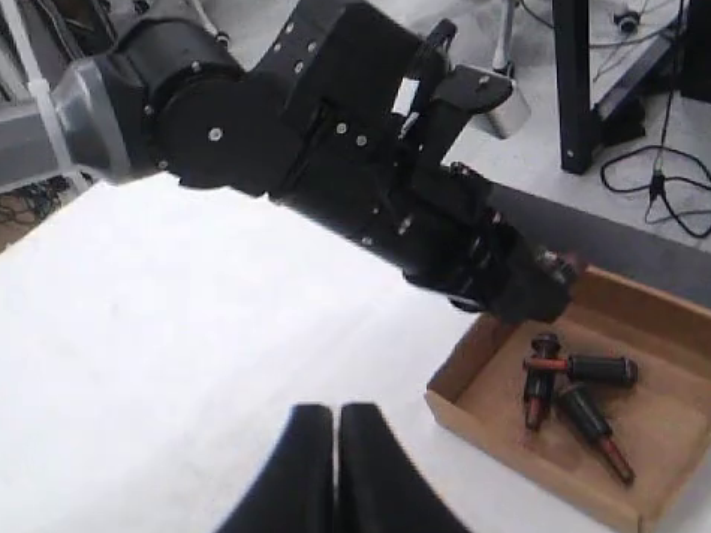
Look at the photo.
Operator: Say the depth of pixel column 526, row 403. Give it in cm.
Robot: 52.0 cm
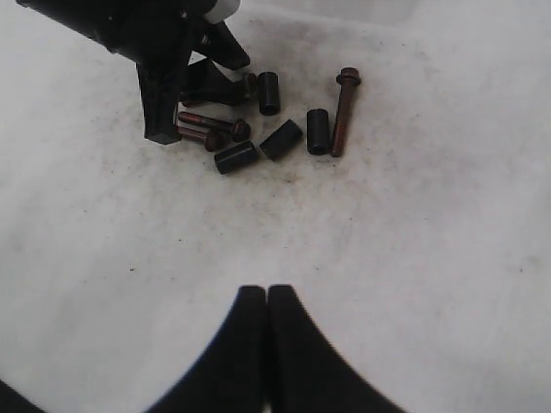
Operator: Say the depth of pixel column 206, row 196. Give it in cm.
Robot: 40.3 cm
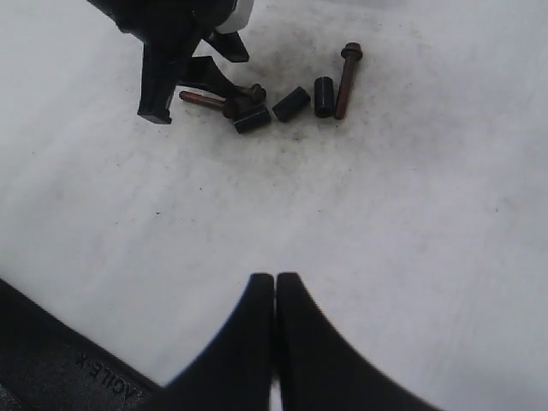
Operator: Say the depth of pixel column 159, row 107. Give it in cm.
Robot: 32.8 cm
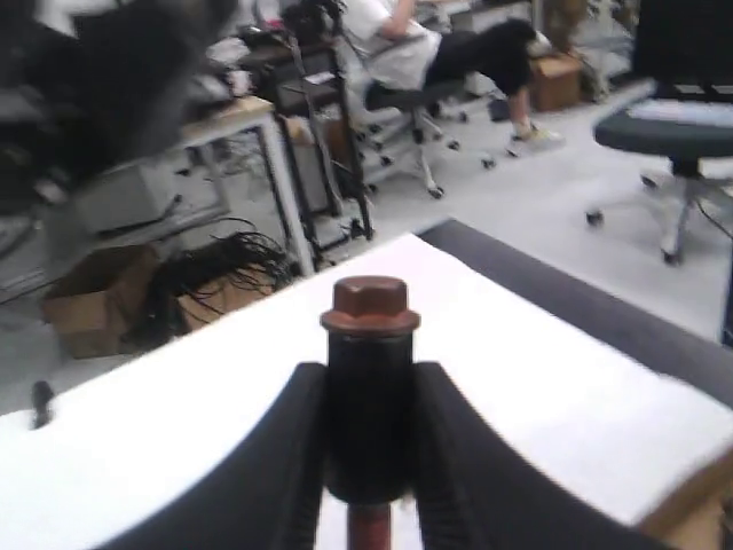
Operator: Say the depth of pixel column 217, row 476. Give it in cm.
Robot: 7.6 cm
